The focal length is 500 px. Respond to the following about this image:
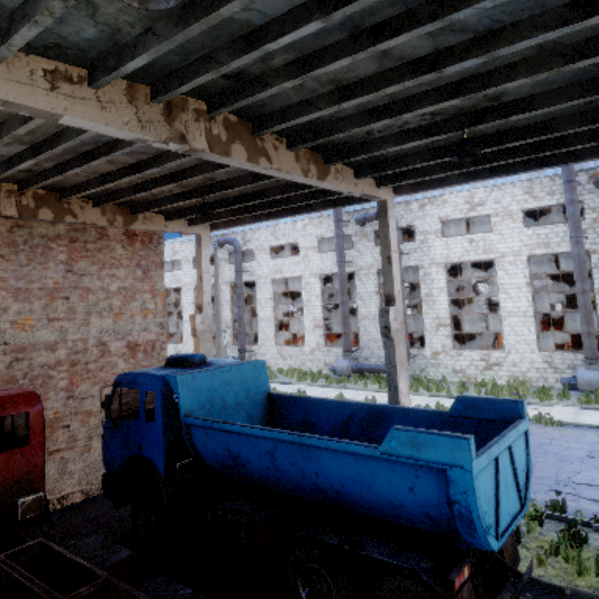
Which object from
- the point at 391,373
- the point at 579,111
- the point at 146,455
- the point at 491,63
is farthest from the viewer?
the point at 391,373

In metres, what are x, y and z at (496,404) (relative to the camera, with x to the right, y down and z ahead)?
(3.38, 1.75, 9.28)

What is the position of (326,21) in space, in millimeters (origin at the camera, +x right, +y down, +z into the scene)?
(284, -3028, 5142)

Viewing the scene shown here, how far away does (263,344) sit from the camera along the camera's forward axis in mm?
39372

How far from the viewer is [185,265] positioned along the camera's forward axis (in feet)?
146

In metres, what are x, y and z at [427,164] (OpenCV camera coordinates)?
(2.91, -3.14, 11.47)

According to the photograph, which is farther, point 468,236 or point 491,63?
point 468,236

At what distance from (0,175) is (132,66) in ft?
20.6

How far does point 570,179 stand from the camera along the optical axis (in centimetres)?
2545

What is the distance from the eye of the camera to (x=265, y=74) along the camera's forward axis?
22.9ft

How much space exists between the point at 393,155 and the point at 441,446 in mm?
6277

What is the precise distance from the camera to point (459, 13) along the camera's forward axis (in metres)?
5.36

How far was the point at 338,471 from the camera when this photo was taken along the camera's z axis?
27.2 feet

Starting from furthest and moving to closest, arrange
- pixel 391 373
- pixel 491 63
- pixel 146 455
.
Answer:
pixel 391 373
pixel 146 455
pixel 491 63

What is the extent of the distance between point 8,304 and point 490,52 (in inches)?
480

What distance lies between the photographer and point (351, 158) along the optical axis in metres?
10.1

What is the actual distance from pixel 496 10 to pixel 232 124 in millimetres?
4296

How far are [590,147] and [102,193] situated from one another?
38.4ft

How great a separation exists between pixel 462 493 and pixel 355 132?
580 cm

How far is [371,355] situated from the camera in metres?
33.9

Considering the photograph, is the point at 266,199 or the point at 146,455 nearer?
the point at 146,455

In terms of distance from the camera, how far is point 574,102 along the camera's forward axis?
779cm

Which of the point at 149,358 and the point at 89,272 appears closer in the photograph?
the point at 89,272
